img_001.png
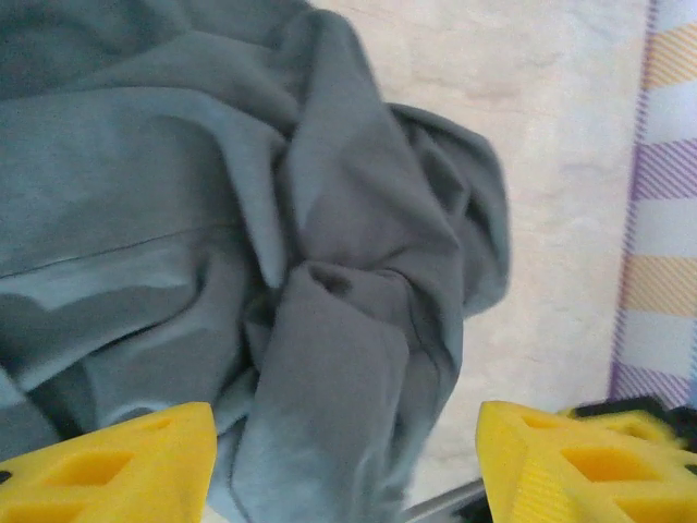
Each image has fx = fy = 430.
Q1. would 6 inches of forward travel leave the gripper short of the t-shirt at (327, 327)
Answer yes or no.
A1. no

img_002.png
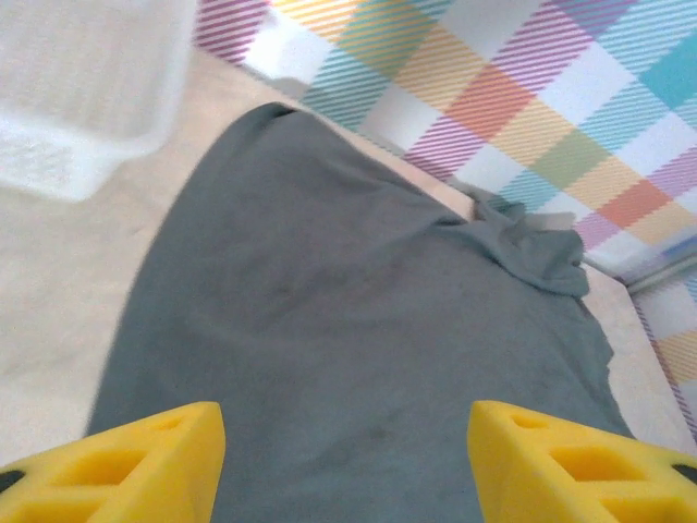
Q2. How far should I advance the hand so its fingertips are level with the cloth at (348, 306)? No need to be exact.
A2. For the fingertips to be even with the cloth at (348, 306), the arm must advance 11 inches.

